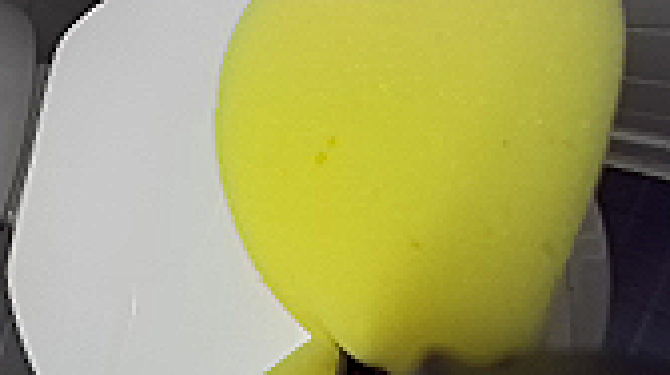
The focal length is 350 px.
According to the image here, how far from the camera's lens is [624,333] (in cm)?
44.8

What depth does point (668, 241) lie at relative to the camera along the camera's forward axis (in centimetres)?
43.7

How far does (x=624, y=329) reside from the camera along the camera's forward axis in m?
0.449

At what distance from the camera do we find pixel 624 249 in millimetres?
459

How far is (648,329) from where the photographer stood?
1.437 ft

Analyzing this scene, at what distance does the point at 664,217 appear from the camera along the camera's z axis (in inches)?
17.44

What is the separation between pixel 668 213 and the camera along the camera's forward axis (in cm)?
44.1

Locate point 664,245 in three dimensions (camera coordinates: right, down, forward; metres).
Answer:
(0.430, 0.070, 0.439)

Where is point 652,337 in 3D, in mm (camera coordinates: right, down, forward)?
(412, 185, 436)

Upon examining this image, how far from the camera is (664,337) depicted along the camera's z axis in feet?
1.411
